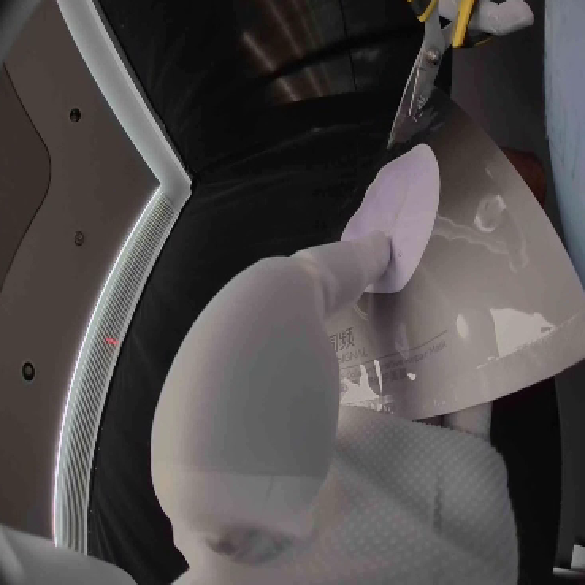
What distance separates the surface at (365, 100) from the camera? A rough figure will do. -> 34 in
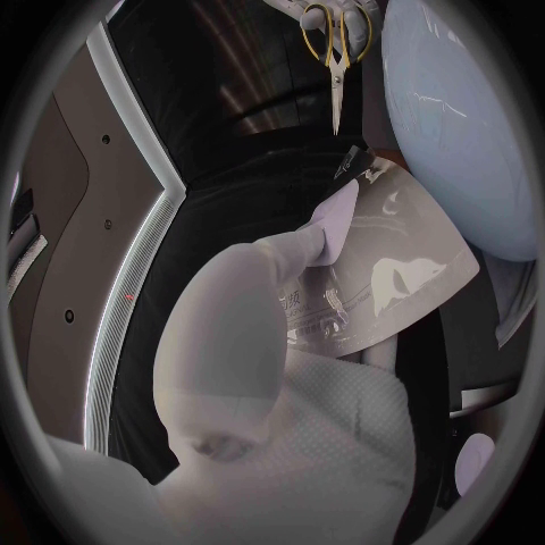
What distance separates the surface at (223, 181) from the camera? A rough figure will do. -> 44 in
